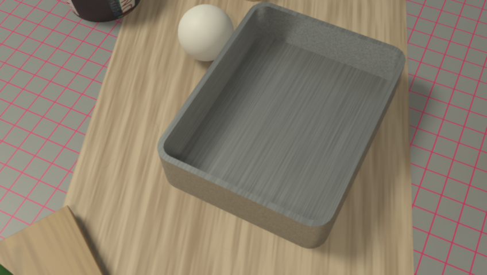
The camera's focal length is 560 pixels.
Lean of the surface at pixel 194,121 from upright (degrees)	0
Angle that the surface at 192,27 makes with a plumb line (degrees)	54
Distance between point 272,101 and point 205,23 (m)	0.075
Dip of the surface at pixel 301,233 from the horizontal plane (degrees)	90
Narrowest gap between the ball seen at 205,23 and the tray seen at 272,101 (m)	0.004
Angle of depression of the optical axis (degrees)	58
